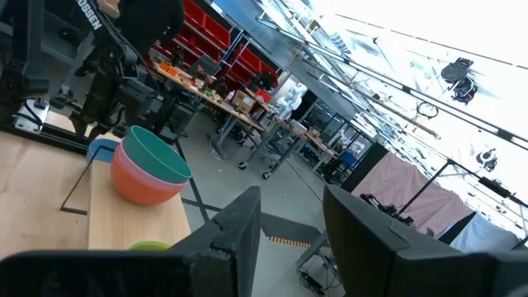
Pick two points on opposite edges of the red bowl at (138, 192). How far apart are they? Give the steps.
Actual span ≈ 11.0 cm
Edge pixels: (110, 171), (166, 201)
Span in pixels = √((166 − 110)² + (201 − 171)²) = 64 px
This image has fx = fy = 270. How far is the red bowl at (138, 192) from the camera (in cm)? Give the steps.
Depth = focal length × actual span ÷ span in pixels = 270 × 11.0 ÷ 64 = 46.4 cm
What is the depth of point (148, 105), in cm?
65.1
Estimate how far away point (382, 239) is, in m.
0.06
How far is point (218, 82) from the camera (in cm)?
354.0
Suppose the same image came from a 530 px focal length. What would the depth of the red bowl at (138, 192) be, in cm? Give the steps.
Depth = focal length × actual span ÷ span in pixels = 530 × 11.0 ÷ 64 = 91.1 cm
